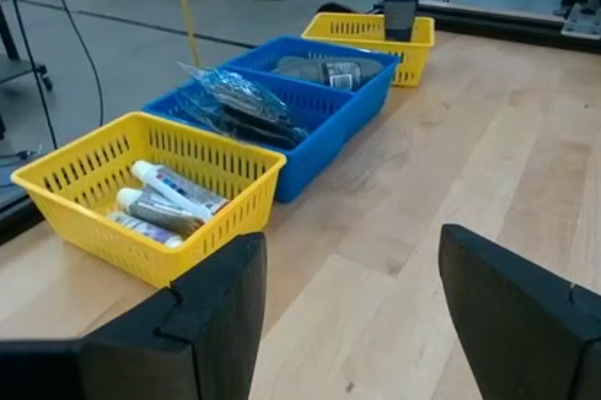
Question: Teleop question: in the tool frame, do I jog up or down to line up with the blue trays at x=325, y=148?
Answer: Down

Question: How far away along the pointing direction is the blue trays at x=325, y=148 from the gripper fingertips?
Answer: Roughly 11 in

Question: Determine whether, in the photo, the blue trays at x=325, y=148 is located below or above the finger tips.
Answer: Above

